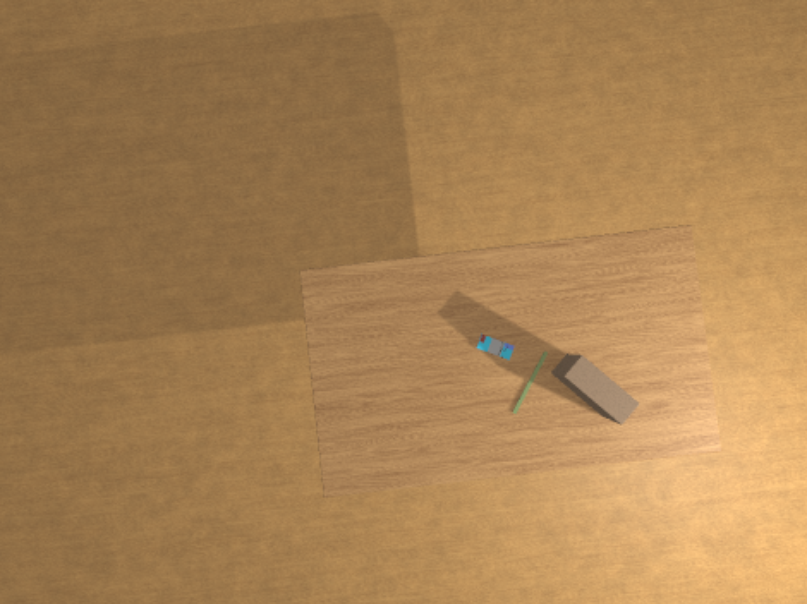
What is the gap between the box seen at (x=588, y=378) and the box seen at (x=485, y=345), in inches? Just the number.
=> 3.7
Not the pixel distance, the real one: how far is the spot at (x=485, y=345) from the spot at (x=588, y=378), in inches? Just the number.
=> 8.9
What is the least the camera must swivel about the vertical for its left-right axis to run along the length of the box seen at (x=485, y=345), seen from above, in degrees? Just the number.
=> 20
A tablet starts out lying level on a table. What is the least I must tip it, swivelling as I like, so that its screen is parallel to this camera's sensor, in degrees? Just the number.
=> 7
